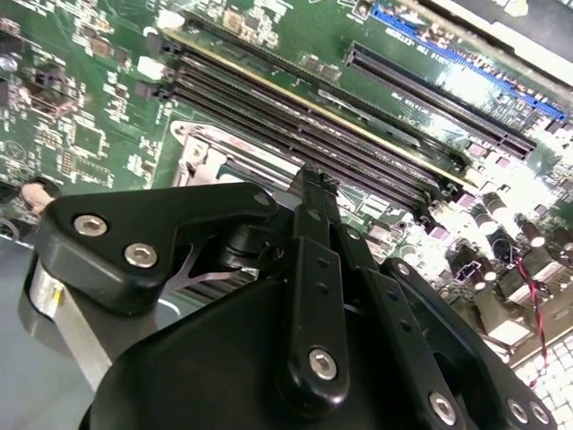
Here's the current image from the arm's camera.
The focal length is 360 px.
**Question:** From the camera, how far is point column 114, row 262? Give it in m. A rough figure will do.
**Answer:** Looks like 0.07 m.

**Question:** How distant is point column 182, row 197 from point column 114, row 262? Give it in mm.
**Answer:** About 31 mm, straight-line.

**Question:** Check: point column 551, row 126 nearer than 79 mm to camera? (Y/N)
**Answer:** N

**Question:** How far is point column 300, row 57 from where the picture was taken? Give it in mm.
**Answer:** Approximately 153 mm.

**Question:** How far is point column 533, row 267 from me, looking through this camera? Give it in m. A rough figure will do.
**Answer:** Depth: 0.18 m.

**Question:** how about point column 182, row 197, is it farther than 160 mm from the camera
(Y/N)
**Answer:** N

